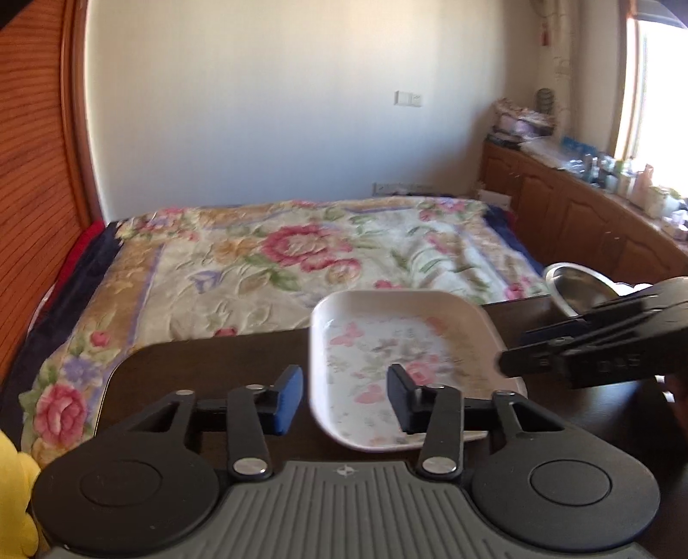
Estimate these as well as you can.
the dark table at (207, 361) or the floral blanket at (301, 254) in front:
dark table
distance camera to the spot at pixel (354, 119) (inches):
64.3
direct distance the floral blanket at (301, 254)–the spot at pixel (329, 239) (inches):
4.8
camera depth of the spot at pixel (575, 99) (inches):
50.8
